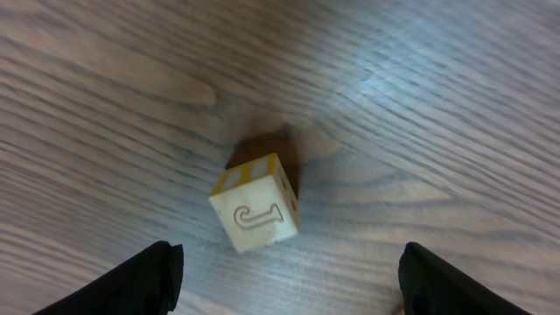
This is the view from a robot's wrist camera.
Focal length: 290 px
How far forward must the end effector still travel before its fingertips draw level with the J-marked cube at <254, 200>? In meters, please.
0.028 meters
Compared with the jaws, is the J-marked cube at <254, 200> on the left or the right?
left
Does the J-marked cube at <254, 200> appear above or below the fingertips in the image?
above
